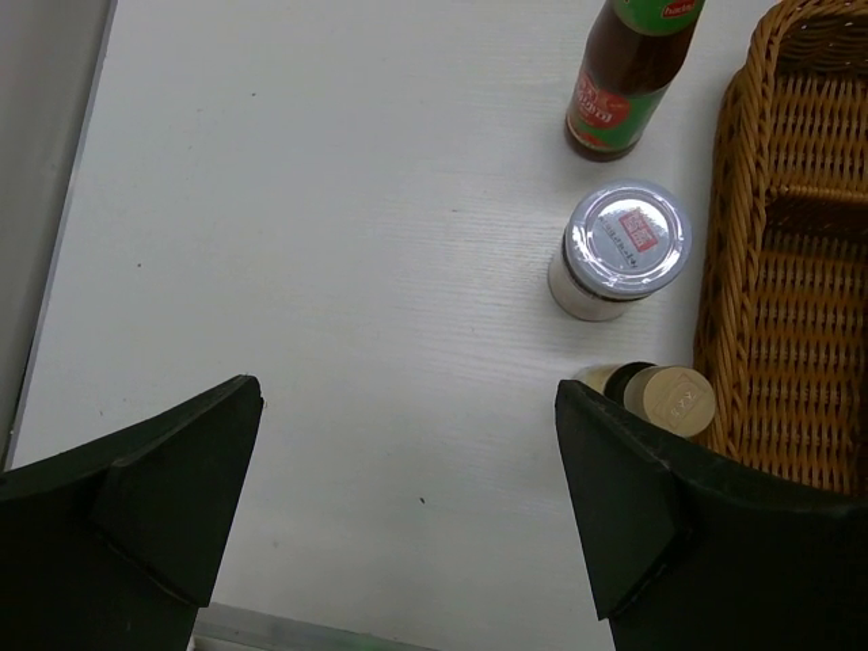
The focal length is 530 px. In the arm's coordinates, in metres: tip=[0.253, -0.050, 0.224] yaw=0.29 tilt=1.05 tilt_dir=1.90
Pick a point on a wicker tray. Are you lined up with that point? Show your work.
Wicker tray: pixel (781, 346)
Going straight down, the gripper lands at: (442, 407)
Offset right in the image ≈ 0.217 m
Offset up in the image ≈ 0.039 m
Image right, in the arm's axes = (cos(yaw), sin(yaw)) = (cos(0.29), sin(0.29)) = (0.958, 0.286)
Image up, in the arm's axes = (-sin(yaw), cos(yaw)) = (-0.286, 0.958)
Move = offset right * image right + offset up * image up = 0.217 * (0.958, 0.286) + 0.039 * (-0.286, 0.958) = (0.197, 0.099) m
Target = tip + move = (0.253, -0.050) + (0.197, 0.099) = (0.450, 0.049) m
Length of the move = sqrt(0.197^2 + 0.099^2) = 0.220 m
Lined up (within 0.02 m)? 0.220 >= 0.02, so no
